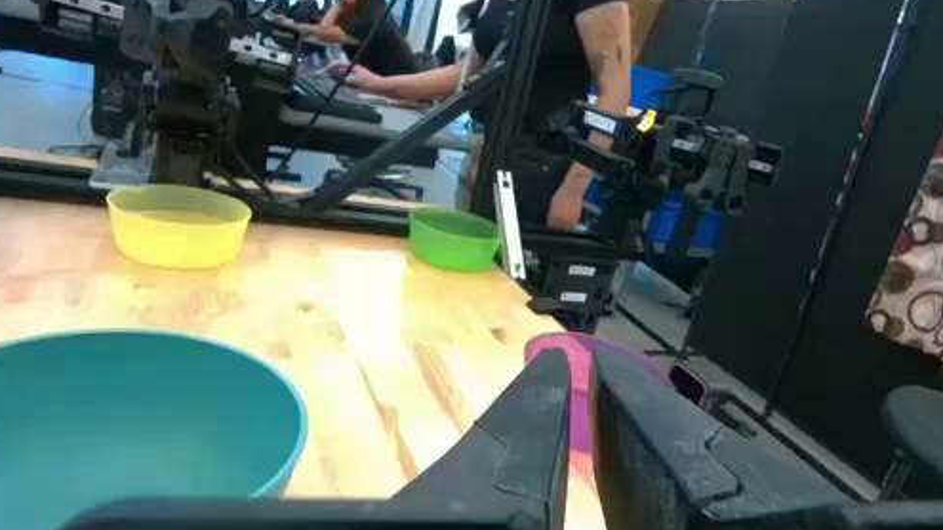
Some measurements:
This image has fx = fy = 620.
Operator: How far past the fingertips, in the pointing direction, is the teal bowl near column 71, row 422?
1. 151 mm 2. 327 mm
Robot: 1
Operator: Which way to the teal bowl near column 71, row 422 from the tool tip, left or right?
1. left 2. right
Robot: 1
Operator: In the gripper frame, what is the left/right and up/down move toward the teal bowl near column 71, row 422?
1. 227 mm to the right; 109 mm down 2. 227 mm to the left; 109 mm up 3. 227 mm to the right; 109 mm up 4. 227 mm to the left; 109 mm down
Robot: 4
